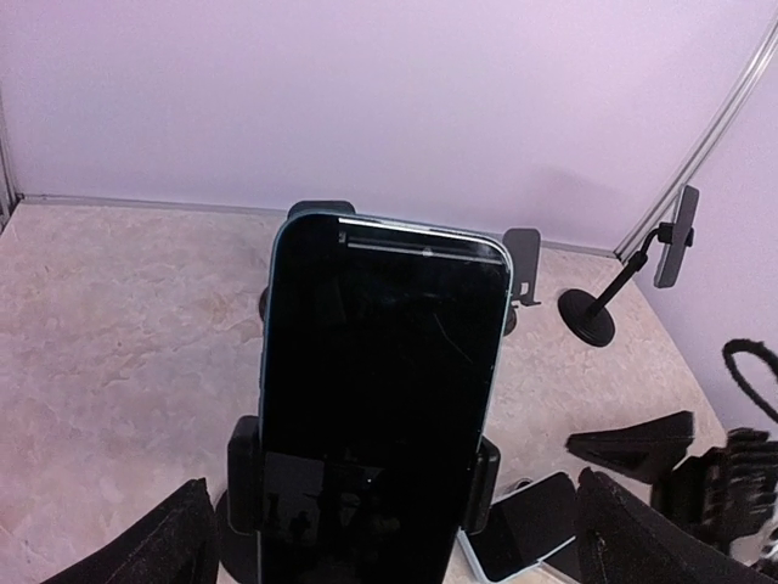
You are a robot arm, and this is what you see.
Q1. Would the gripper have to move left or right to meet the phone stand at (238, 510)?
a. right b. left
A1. b

